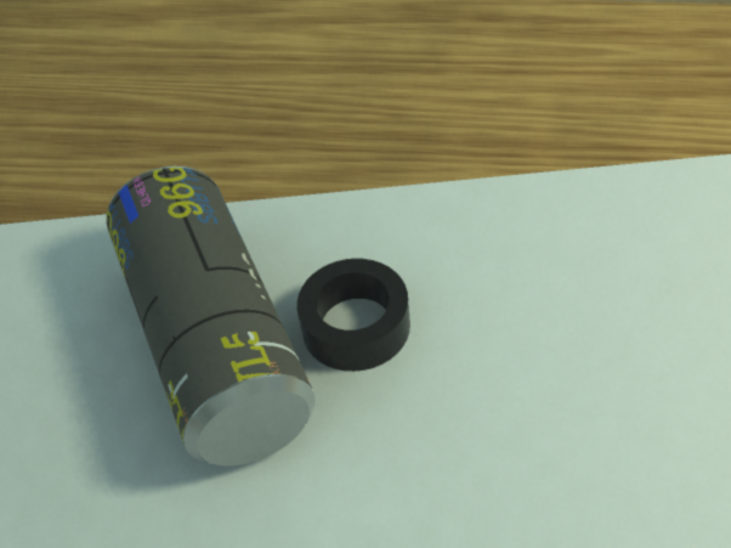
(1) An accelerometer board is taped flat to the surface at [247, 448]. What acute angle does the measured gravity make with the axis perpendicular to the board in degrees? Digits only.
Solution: 90
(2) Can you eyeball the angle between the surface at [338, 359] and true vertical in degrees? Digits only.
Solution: 0
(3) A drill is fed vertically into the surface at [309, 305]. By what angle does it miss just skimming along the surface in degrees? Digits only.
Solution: 90
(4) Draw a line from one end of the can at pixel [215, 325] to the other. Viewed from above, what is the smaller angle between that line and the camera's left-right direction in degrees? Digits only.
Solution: 67
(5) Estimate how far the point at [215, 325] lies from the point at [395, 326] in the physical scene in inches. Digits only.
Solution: 3.1
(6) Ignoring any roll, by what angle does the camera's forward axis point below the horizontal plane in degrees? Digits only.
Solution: 50
